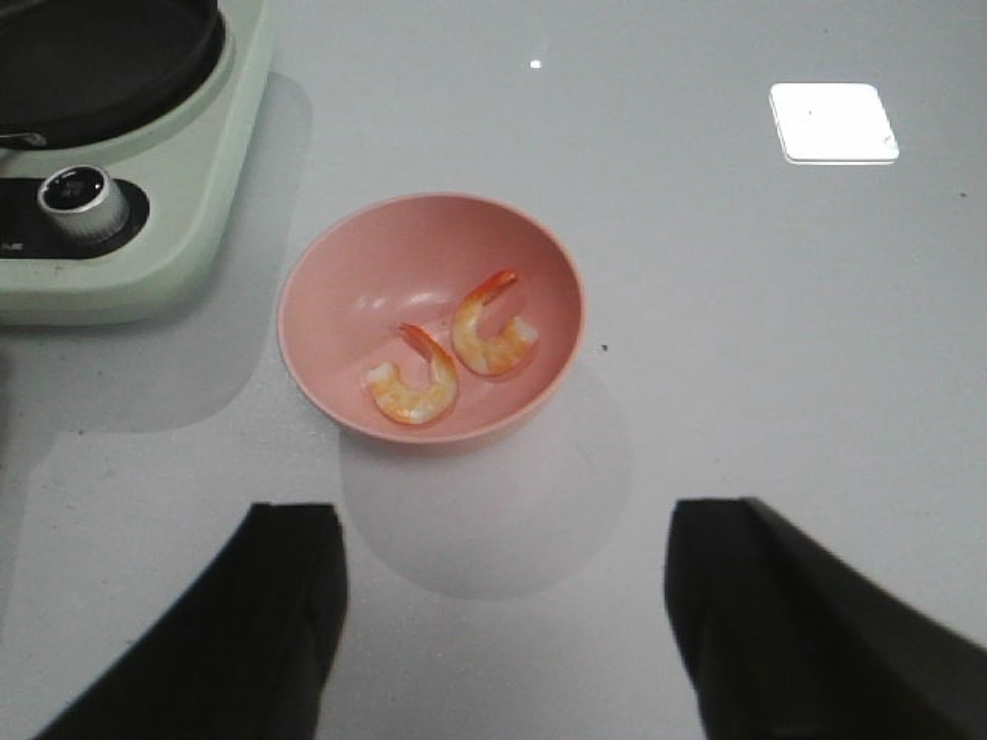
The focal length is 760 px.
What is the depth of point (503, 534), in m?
0.337
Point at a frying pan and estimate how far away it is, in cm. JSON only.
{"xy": [90, 68], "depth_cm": 42.4}
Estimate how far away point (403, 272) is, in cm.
38.0
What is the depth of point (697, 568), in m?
0.098
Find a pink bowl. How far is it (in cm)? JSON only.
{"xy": [398, 261], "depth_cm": 37.7}
